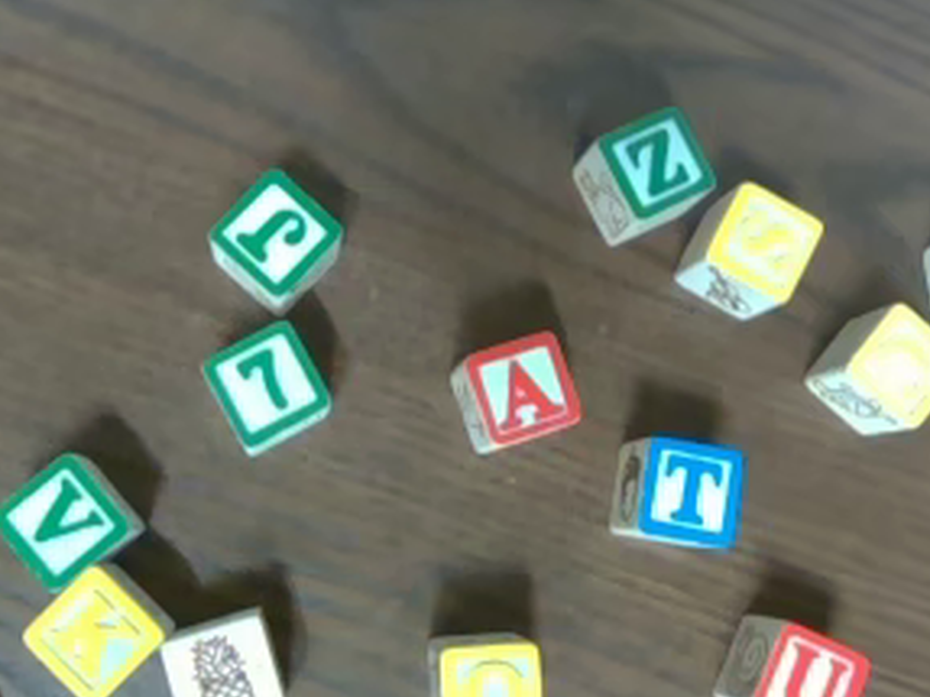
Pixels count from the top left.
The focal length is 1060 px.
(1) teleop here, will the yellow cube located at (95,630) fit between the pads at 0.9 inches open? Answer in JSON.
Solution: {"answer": false}
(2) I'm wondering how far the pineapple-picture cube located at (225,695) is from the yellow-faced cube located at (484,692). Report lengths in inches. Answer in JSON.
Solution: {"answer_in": 3.0}
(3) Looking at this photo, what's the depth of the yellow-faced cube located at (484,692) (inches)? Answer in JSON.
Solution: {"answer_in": 12.3}
